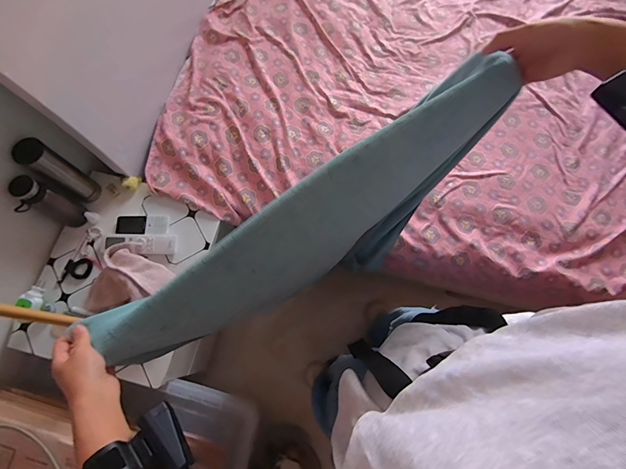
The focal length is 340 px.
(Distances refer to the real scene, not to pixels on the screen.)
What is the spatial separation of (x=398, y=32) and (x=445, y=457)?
121.9cm

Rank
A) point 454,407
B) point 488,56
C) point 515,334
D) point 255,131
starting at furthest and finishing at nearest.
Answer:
1. point 255,131
2. point 488,56
3. point 515,334
4. point 454,407

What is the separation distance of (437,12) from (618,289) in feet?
3.255

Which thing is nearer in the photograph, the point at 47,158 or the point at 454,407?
the point at 454,407

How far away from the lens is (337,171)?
0.454 meters

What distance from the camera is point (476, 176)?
3.135ft

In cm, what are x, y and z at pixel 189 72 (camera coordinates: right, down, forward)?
(-37.1, -48.6, 103.0)

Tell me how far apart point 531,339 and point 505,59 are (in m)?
0.347

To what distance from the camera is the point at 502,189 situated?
93.9cm

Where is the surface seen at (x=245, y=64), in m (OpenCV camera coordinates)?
(-0.202, -0.513, 1.034)

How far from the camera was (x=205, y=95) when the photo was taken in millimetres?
994

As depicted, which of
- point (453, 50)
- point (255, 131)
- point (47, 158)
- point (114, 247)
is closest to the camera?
point (47, 158)

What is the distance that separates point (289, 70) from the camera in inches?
40.85

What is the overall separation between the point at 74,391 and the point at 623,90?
62.1cm

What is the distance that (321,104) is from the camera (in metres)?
1.011

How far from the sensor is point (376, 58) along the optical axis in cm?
107.9

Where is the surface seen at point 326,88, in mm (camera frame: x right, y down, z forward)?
(41, -436, 1028)

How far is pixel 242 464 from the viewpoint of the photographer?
858 mm

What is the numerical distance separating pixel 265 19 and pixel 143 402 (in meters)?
1.145

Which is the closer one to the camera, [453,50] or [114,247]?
[114,247]

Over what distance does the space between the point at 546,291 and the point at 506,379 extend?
82.8cm

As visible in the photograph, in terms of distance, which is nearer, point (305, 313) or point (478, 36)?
point (478, 36)

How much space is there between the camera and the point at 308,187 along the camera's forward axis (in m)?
0.449
